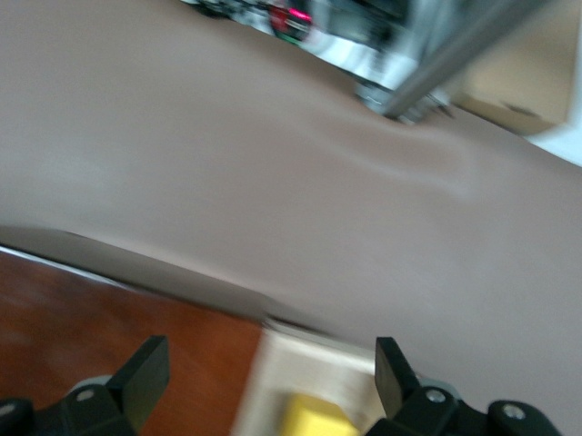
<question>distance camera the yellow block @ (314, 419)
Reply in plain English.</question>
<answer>33.7 cm, roughly.</answer>
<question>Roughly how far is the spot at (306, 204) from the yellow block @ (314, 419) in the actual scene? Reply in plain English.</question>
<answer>It comes to 26.4 cm.</answer>
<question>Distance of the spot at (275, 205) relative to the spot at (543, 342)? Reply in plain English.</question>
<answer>That's roughly 46.1 cm.</answer>
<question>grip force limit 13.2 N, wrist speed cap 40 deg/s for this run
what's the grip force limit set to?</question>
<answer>13.2 N</answer>
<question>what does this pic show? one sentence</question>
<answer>A robot gripper's two black fingers over a workspace with a reddish-brown surface, a broad greyish-beige surface and a yellow object near the bottom edge.</answer>
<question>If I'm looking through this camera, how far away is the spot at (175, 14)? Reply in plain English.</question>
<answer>Around 48.1 cm.</answer>
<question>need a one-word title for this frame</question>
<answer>Workspace</answer>
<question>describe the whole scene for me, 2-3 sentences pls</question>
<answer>A tilted, blurry wrist view with two black gripper fingers at the bottom corners, open with nothing between them. Below are a reddish-brown surface and a pale tray-like area with a yellow object in it, next to a wide plain greyish-beige surface. Along the top there's a grey metal bar, some blurred equipment with a red glow, and a tan box-like shape.</answer>
